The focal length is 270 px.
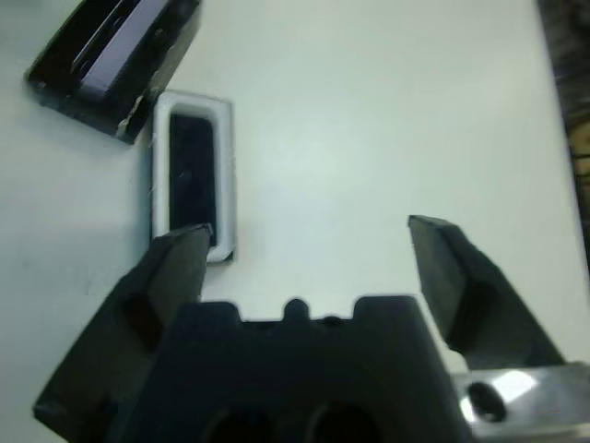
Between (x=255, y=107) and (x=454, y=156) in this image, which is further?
(x=454, y=156)

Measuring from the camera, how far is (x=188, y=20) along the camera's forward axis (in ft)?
0.672

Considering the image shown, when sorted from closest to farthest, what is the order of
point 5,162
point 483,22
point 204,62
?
point 5,162, point 204,62, point 483,22

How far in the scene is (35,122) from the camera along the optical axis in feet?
0.566

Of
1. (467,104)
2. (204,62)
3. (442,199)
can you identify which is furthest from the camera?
(467,104)

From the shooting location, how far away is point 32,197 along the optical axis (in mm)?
165

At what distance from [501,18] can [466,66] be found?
0.748 ft

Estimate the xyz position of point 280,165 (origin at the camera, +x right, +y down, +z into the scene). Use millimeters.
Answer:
(-21, -64, 244)

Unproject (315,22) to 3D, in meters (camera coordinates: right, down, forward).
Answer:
(0.012, -0.232, 0.294)

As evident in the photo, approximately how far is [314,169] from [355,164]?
49 millimetres

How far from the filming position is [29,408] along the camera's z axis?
142 millimetres

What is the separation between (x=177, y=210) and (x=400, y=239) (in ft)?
0.697

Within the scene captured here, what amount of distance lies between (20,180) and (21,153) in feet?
0.059

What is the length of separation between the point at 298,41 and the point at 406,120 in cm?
15.0

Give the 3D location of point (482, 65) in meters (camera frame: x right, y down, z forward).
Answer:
(0.284, -0.274, 0.430)

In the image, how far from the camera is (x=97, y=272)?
0.172m

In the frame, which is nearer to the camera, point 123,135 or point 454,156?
point 123,135

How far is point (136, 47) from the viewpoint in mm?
182

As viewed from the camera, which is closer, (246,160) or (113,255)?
(113,255)

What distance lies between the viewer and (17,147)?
0.544ft

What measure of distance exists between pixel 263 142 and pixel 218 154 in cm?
4.9

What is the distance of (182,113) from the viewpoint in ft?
0.673

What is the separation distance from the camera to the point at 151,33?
188 mm
